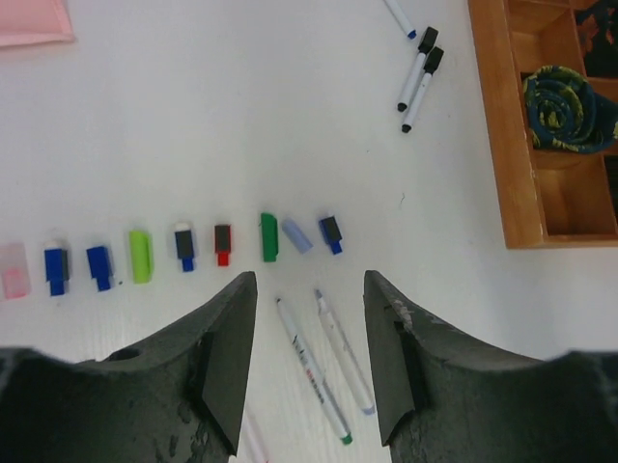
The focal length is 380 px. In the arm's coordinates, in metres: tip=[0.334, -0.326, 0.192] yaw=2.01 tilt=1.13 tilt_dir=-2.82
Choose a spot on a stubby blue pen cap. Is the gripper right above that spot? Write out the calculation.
Stubby blue pen cap: pixel (293, 231)
Spot straight below the gripper: (260, 302)
Gap right in the image ≈ 0.025 m
Gap up in the image ≈ 0.060 m
Image right, in the arm's axes = (cos(yaw), sin(yaw)) = (cos(2.01), sin(2.01)) = (-0.425, 0.905)
Image up, in the arm's axes = (-sin(yaw), cos(yaw)) = (-0.905, -0.425)
Move = gap right × image right + gap up × image up = 0.025 × (-0.425, 0.905) + 0.060 × (-0.905, -0.425) = (-0.065, -0.003) m
Goal = tip + move = (0.334, -0.326) + (-0.065, -0.003) = (0.269, -0.329) m
Length of the move = √((-0.065)² + (-0.003)²) = 0.065 m
Lined up (within 0.02 m)? 0.065 ≥ 0.02, so no
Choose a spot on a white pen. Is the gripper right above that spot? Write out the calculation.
White pen: pixel (310, 366)
Spot straight below the gripper: (260, 302)
Gap right in the image ≈ 0.041 m
Gap up in the image ≈ -0.051 m
Image right, in the arm's axes = (cos(yaw), sin(yaw)) = (cos(2.01), sin(2.01)) = (-0.425, 0.905)
Image up, in the arm's axes = (-sin(yaw), cos(yaw)) = (-0.905, -0.425)
Move = gap right × image right + gap up × image up = 0.041 × (-0.425, 0.905) + (-0.051) × (-0.905, -0.425) = (0.029, 0.059) m
Goal = tip + move = (0.334, -0.326) + (0.029, 0.059) = (0.363, -0.267) m
Length of the move = √(0.029² + 0.059²) = 0.066 m
Lined up (within 0.02 m)? 0.066 ≥ 0.02, so no
